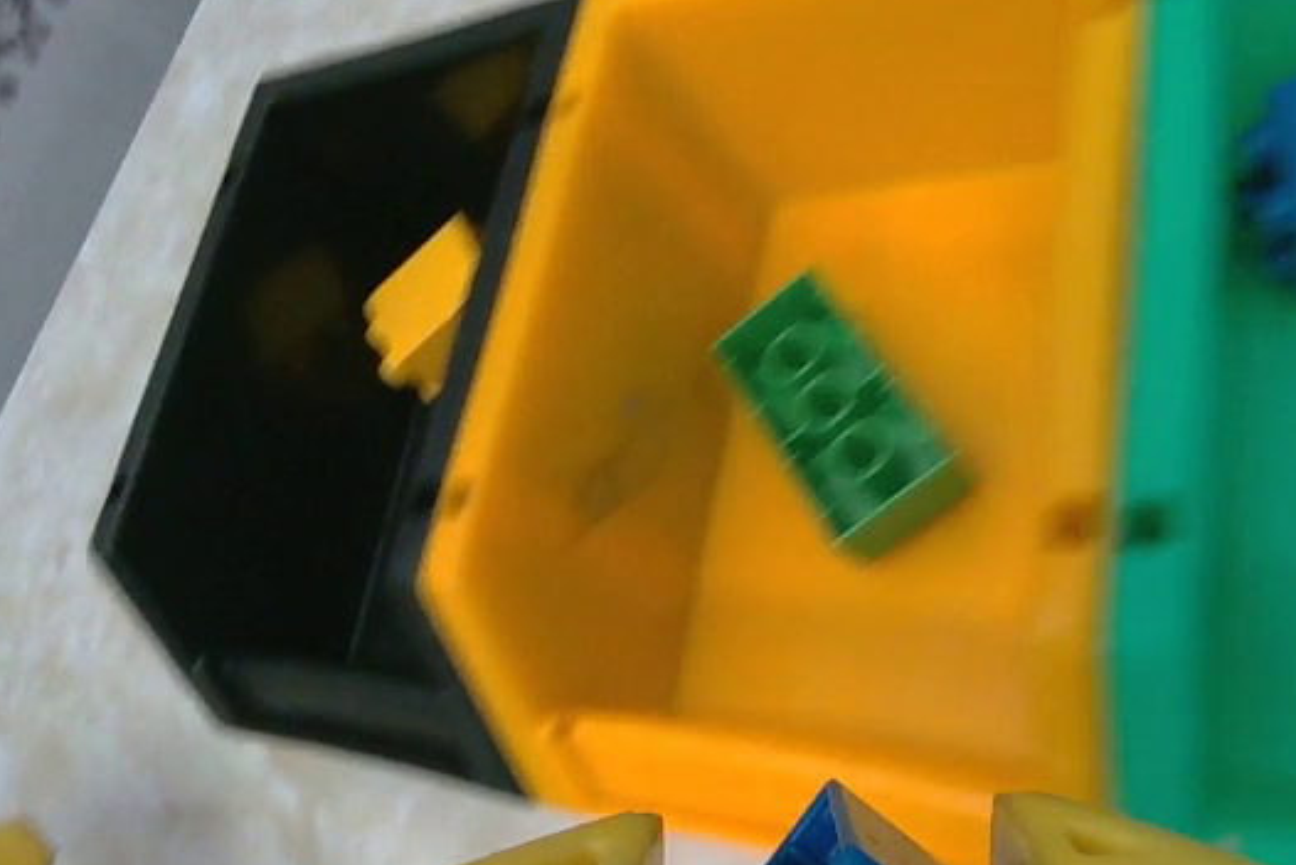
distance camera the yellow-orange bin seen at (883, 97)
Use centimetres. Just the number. 22.4
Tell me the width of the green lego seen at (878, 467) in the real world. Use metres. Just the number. 0.030
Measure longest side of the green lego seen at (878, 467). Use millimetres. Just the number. 66
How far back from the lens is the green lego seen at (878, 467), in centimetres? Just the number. 20.8
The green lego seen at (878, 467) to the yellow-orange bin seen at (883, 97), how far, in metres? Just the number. 0.088
